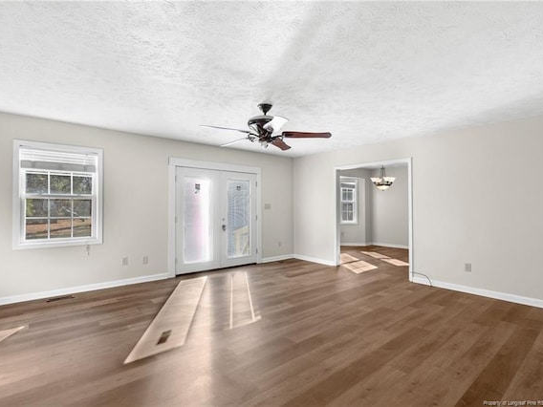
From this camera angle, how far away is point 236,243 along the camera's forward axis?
6.51 m

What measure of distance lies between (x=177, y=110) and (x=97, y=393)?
3136mm

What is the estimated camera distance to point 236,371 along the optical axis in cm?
239

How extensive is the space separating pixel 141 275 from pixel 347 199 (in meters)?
6.81

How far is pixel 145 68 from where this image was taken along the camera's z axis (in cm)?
274

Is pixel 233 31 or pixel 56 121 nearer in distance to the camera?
pixel 233 31

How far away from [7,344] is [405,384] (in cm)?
367

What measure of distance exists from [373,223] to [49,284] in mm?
8847

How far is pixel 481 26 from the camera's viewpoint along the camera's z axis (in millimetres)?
2026

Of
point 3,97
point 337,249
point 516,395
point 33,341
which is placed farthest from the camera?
point 337,249

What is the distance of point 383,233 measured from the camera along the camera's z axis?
975cm

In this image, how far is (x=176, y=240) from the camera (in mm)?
5613

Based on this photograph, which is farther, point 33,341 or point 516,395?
point 33,341

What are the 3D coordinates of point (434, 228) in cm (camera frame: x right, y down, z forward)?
(282, 44, 495)

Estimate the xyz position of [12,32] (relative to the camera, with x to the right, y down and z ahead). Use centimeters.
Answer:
(-190, -127, 221)

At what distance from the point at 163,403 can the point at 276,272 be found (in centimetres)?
397

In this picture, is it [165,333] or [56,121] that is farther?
[56,121]

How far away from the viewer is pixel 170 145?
18.2ft

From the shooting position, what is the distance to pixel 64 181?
4.57 m

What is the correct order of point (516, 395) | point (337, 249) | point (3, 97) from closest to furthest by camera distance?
point (516, 395)
point (3, 97)
point (337, 249)

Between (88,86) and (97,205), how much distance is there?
2.22 m

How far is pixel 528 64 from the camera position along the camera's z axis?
2.54 meters

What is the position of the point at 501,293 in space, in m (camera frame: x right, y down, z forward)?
(3.37, 1.32, 4.18)
